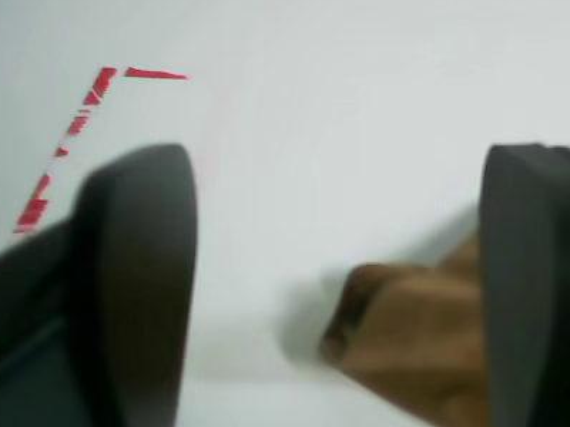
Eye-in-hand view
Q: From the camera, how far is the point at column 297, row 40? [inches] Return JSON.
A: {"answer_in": 19.1}
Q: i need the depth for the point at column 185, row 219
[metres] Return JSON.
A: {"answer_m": 0.122}
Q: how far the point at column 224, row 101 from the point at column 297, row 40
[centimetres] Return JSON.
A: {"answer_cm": 7.0}
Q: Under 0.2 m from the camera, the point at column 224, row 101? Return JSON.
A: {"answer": false}
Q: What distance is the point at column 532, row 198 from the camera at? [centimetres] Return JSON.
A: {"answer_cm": 9.4}
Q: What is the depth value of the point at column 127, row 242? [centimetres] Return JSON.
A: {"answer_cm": 9.9}
